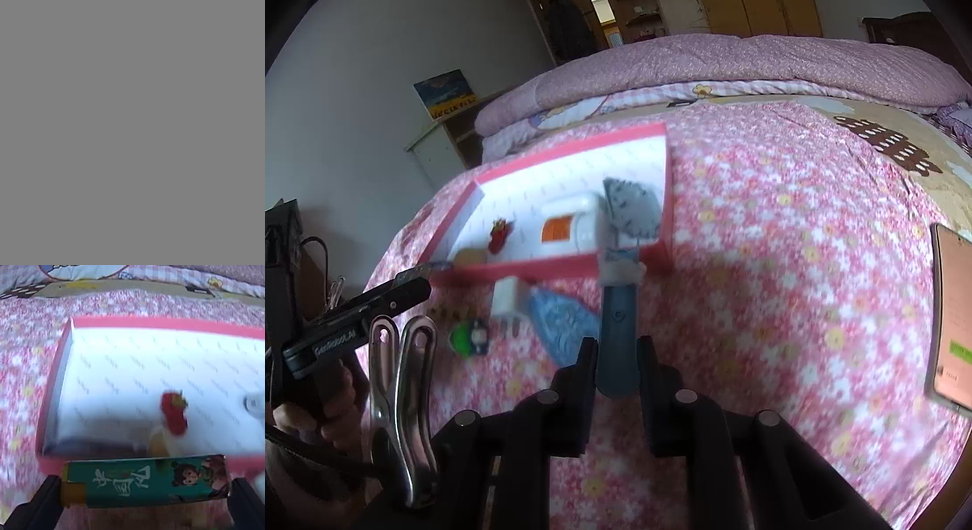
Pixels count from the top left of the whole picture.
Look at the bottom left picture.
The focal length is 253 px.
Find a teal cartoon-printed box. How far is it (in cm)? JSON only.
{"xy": [147, 485], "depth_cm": 10.6}
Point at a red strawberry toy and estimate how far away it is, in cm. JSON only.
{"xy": [174, 411], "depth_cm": 21.0}
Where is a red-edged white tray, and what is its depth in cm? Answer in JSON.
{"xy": [176, 323], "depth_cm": 27.4}
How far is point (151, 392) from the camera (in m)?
0.233
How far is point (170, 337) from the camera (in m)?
0.284
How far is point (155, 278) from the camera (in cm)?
66.9
